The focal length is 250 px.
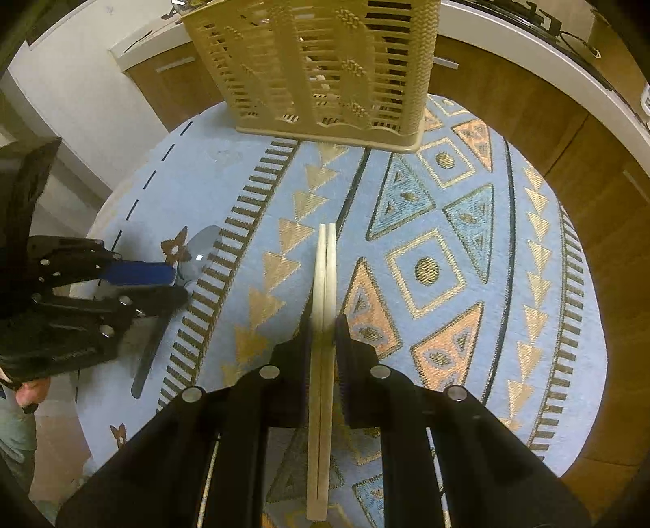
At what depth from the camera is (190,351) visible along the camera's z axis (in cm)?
15.9

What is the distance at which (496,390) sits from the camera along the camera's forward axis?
0.121 meters

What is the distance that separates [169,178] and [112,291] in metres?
0.164

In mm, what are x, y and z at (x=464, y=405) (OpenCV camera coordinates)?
(45, 45, 61)

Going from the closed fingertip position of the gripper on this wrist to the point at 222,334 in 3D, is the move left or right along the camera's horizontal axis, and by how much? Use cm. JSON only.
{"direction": "left", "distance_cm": 7.1}

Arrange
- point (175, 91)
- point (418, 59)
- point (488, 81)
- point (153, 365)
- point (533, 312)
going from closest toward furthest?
point (418, 59), point (533, 312), point (153, 365), point (488, 81), point (175, 91)

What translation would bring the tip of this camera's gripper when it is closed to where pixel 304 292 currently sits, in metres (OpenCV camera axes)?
(-0.013, -0.018, 0.034)

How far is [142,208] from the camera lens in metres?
0.218

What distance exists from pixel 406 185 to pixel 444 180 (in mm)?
34

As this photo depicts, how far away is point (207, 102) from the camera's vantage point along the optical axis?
1.517 ft

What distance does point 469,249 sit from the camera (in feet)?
0.510

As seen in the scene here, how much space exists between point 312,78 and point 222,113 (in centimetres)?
16.3

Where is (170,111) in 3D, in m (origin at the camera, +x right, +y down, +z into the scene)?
(-0.434, -0.434, 0.515)

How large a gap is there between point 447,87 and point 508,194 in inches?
9.03

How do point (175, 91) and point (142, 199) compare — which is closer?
point (142, 199)

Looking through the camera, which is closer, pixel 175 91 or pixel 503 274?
pixel 503 274

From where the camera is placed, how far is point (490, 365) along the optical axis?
128 mm

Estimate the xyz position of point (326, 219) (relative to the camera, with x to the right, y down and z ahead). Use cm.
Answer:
(0.3, -3.3, 17.8)

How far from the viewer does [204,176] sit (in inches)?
8.41

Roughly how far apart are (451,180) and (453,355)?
133 millimetres

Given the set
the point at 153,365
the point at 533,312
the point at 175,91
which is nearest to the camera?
the point at 533,312

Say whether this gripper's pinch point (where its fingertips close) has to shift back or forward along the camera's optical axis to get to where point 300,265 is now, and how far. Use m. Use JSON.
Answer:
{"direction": "forward", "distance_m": 0.040}

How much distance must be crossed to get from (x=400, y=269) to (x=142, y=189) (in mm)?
288

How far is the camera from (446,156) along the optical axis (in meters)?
0.184

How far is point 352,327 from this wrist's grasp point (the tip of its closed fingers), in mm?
28

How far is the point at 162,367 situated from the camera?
15.8 centimetres

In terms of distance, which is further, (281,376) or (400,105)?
(400,105)
